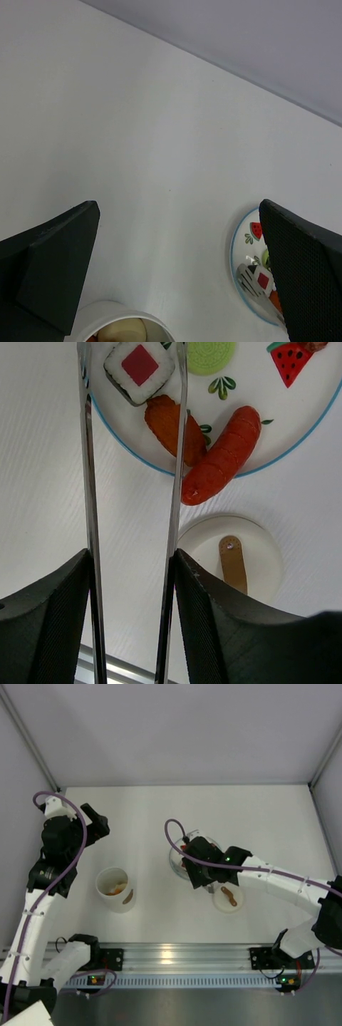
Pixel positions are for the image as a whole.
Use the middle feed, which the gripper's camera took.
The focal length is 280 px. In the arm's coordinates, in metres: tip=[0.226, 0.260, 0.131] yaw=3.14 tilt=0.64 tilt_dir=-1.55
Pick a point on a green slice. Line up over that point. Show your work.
Green slice: pixel (209, 355)
Spot straight below the gripper: (134, 507)
Error right in the picture ~ 0.059 m
Error up in the picture ~ 0.126 m
Picture right, in the arm's axes = (cos(yaw), sin(yaw)) = (cos(3.14), sin(3.14)) = (-1.000, 0.002)
Picture up, in the arm's axes = (-sin(yaw), cos(yaw)) = (-0.002, -1.000)
Move = error right * picture right + error up * picture up = 0.059 * (-1.000, 0.002) + 0.126 * (-0.002, -1.000) = (-0.059, -0.126) m
Goal = tip + move = (0.226, 0.260) + (-0.059, -0.126) = (0.167, 0.134) m
Distance to move = sqrt((-0.059)**2 + (-0.126)**2) = 0.139 m
Already lined up (within 0.02 m)? 0.139 >= 0.02, so no
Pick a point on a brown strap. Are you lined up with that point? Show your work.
Brown strap: pixel (234, 556)
Spot straight below the gripper: (134, 507)
Error right in the picture ~ 0.088 m
Error up in the picture ~ -0.037 m
Picture right, in the arm's axes = (cos(yaw), sin(yaw)) = (cos(3.14), sin(3.14)) = (-1.000, 0.002)
Picture up, in the arm's axes = (-sin(yaw), cos(yaw)) = (-0.002, -1.000)
Move = error right * picture right + error up * picture up = 0.088 * (-1.000, 0.002) + (-0.037) * (-0.002, -1.000) = (-0.088, 0.037) m
Goal = tip + move = (0.226, 0.260) + (-0.088, 0.037) = (0.138, 0.297) m
Distance to move = sqrt((-0.088)**2 + 0.037**2) = 0.095 m
Lined up (within 0.02 m)? 0.095 >= 0.02, so no
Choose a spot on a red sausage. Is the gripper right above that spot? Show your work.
Red sausage: pixel (224, 456)
Spot straight below the gripper: (134, 507)
Error right in the picture ~ 0.068 m
Error up in the picture ~ 0.049 m
Picture right, in the arm's axes = (cos(yaw), sin(yaw)) = (cos(3.14), sin(3.14)) = (-1.000, 0.002)
Picture up, in the arm's axes = (-sin(yaw), cos(yaw)) = (-0.002, -1.000)
Move = error right * picture right + error up * picture up = 0.068 * (-1.000, 0.002) + 0.049 * (-0.002, -1.000) = (-0.068, -0.049) m
Goal = tip + move = (0.226, 0.260) + (-0.068, -0.049) = (0.158, 0.211) m
Distance to move = sqrt((-0.068)**2 + (-0.049)**2) = 0.084 m
Lined up (within 0.02 m)? 0.084 >= 0.02, so no
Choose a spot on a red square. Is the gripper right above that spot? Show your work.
Red square: pixel (137, 367)
Spot straight below the gripper: (134, 507)
Error right in the picture ~ 0.002 m
Error up in the picture ~ 0.112 m
Picture right, in the arm's axes = (cos(yaw), sin(yaw)) = (cos(3.14), sin(3.14)) = (-1.000, 0.002)
Picture up, in the arm's axes = (-sin(yaw), cos(yaw)) = (-0.002, -1.000)
Move = error right * picture right + error up * picture up = 0.002 * (-1.000, 0.002) + 0.112 * (-0.002, -1.000) = (-0.002, -0.112) m
Goal = tip + move = (0.226, 0.260) + (-0.002, -0.112) = (0.224, 0.148) m
Distance to move = sqrt((-0.002)**2 + (-0.112)**2) = 0.112 m
Lined up (within 0.02 m)? 0.112 >= 0.02, so no
